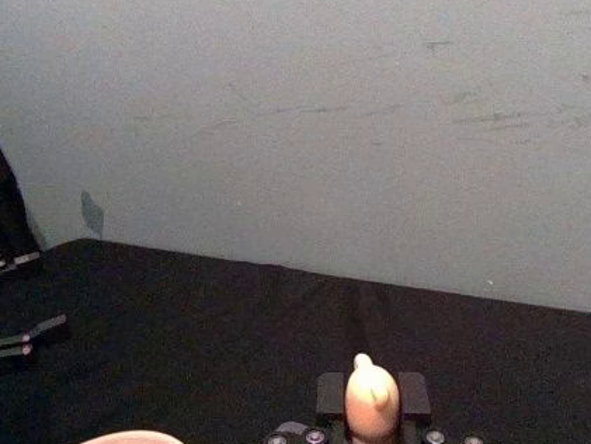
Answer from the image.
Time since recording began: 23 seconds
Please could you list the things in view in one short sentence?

In view are a scuffed grey wall, a black surface, a rounded peach-coloured object between dark gripper parts, a pale curved edge at the bottom, and some dark mechanical parts on the left.

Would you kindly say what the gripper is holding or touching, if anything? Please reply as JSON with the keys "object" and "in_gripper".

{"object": "smooth, rounded, pale peach-coloured item with a small knob", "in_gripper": true}

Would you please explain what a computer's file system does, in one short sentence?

A file system organises how data is stored, named and retrieved on a storage device.

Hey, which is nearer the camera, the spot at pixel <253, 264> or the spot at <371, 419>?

spot at <371, 419>

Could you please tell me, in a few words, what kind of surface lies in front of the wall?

A black, cloth-like surface

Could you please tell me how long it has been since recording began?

23 seconds

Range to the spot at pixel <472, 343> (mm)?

418

